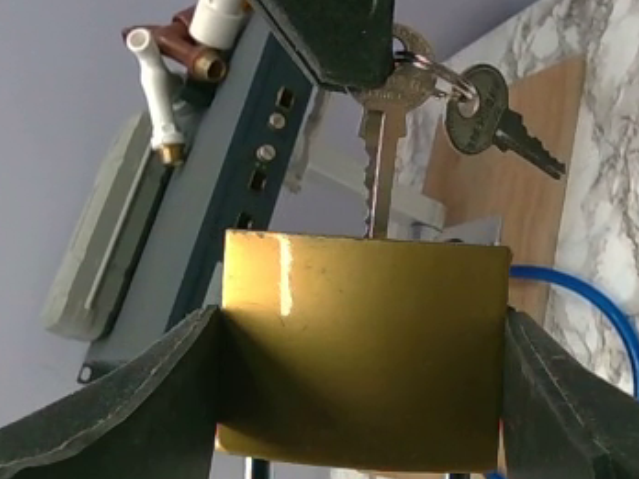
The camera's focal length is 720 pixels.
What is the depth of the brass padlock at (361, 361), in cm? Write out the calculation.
Real size ≈ 4.4 cm
Edge pixels: (355, 466), (368, 241)
Size in the image = √((368 - 355)² + (466 - 241)²) = 225 px
Depth = focal length · real size / size in the image = 720 · 4.4 / 225 = 14.1 cm
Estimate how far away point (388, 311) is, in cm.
13.8
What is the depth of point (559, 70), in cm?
76.7
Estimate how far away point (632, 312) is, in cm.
57.6
